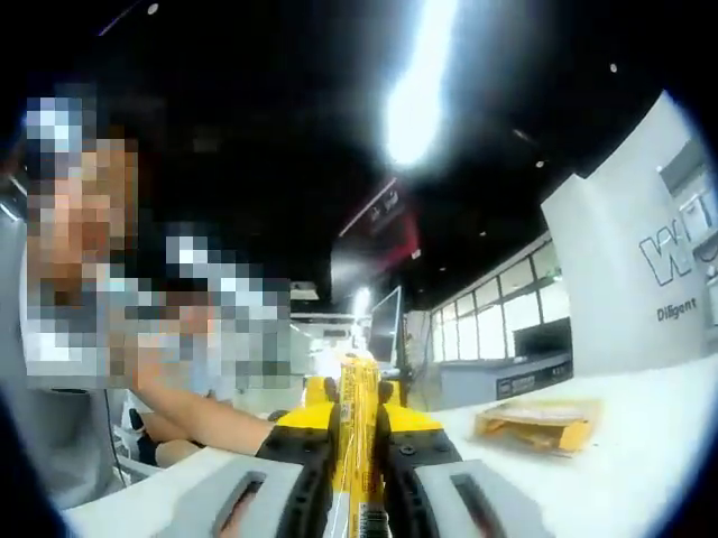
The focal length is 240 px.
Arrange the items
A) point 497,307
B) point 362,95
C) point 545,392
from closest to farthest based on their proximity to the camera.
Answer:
point 545,392, point 362,95, point 497,307

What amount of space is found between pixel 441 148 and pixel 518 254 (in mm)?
2514

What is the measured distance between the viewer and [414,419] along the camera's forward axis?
0.089 meters

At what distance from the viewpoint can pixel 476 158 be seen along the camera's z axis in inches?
74.69

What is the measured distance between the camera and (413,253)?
594 millimetres

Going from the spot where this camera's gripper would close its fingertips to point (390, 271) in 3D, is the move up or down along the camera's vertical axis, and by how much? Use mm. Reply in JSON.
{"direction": "up", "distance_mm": 121}

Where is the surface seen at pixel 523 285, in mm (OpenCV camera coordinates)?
(2693, -149, 3211)

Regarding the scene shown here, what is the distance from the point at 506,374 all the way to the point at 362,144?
2319mm

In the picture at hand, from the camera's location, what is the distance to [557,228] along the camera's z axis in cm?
205.7

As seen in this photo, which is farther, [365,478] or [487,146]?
[487,146]

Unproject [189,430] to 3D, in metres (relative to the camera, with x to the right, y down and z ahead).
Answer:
(-0.292, 0.235, 0.275)

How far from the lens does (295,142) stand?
1.648m

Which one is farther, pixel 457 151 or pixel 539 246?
pixel 539 246

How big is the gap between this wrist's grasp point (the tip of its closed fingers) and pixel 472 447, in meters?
0.327

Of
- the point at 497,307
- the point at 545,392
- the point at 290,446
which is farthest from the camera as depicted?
the point at 497,307

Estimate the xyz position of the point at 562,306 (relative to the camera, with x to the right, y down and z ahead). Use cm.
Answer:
(282.6, 17.0, 238.4)

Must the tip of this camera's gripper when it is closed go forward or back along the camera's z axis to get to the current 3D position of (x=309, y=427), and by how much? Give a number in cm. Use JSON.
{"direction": "back", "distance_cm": 4.5}

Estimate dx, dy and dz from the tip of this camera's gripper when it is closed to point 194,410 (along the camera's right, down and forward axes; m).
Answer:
(-0.293, 0.145, 0.168)

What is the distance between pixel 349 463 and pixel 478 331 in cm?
483.2

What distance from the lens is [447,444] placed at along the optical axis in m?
0.069

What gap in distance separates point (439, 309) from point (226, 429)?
18.334 ft

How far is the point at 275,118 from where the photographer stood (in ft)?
4.557

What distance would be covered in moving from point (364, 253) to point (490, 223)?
110.16 inches

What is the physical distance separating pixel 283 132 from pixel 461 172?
5.877 ft

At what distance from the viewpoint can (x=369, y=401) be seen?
0.109 meters

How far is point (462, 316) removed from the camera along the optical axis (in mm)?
4684

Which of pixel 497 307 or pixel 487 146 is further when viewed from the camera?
pixel 497 307
